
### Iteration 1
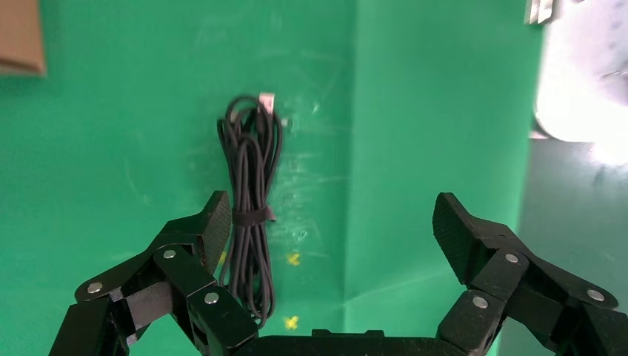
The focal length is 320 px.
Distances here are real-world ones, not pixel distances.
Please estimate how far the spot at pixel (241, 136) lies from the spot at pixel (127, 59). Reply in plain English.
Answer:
Best guess: 11.1 centimetres.

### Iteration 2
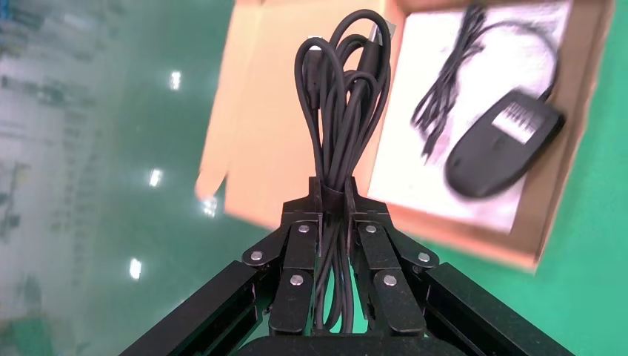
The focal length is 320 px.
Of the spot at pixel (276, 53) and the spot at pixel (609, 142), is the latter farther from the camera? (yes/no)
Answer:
no
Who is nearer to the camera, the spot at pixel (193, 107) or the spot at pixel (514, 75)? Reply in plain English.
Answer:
That would be the spot at pixel (514, 75).
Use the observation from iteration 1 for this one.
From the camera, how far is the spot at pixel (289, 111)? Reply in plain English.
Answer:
About 26.8 centimetres.
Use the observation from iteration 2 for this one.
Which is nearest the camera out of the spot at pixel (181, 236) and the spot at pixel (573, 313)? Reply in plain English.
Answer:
Should be the spot at pixel (573, 313).
